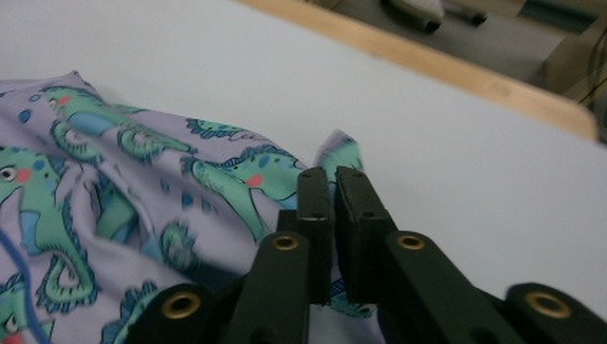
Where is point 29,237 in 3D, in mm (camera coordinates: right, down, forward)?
(-124, 30, 139)

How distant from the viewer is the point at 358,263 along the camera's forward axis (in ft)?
0.262

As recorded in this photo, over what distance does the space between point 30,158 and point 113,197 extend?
0.179 feet

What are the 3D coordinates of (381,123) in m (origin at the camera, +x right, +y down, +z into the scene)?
(0.067, -0.041, 0.266)

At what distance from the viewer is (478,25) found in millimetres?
1718

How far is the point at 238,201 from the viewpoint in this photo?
145 mm

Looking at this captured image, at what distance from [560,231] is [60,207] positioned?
312 millimetres

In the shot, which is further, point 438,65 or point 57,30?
point 438,65

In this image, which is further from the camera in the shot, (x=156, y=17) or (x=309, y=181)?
(x=156, y=17)

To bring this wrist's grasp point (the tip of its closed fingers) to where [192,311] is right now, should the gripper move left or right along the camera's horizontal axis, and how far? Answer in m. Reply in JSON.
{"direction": "left", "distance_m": 0.029}

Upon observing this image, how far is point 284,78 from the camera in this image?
287 millimetres

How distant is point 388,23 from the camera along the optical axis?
160.5 cm

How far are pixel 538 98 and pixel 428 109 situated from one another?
168 mm

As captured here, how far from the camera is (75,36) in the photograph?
0.939 feet

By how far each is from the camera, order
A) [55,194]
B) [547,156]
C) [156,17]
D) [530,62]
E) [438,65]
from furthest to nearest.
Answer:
[530,62], [438,65], [156,17], [547,156], [55,194]

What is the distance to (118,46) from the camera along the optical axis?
0.285m

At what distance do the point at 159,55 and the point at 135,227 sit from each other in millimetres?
188

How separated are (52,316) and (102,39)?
0.880 ft

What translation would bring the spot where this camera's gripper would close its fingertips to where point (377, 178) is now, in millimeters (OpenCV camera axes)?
(46, -1, 117)

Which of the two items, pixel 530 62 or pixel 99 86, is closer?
pixel 99 86

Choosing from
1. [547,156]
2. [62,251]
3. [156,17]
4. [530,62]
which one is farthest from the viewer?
[530,62]

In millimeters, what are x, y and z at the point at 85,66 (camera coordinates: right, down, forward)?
(-186, -90, 264)

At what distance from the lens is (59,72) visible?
25.5 centimetres

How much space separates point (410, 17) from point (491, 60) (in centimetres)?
47.5

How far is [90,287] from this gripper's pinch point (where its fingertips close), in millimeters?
98

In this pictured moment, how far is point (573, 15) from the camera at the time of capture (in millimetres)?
1007

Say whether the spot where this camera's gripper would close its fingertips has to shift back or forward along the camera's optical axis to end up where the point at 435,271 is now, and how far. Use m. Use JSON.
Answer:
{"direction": "back", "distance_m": 0.050}
